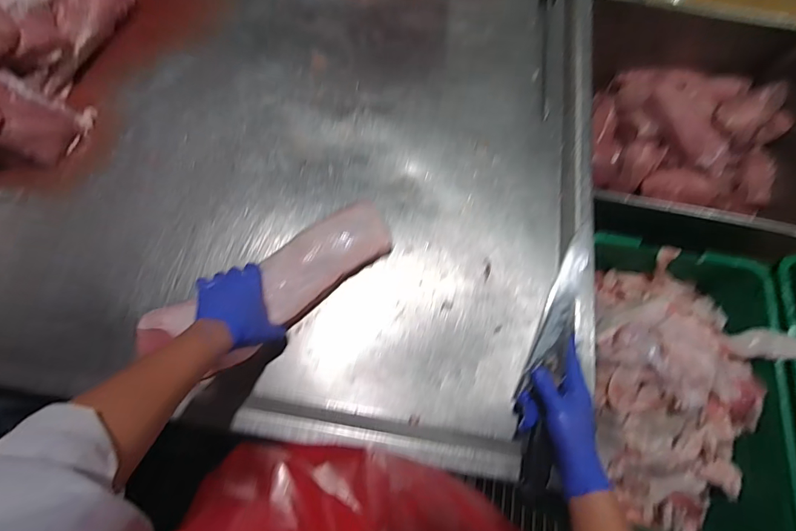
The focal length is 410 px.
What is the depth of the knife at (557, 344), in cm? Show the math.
Edges: (581, 228), (532, 498)
Real size across the line of sight: about 36.3 cm
Size in the image = sqrt((581 - 532)^2 + (498 - 228)^2) = 274 px
Distance = focal length * real size / size in the image = 410 * 36.3 / 274 = 54.3 cm
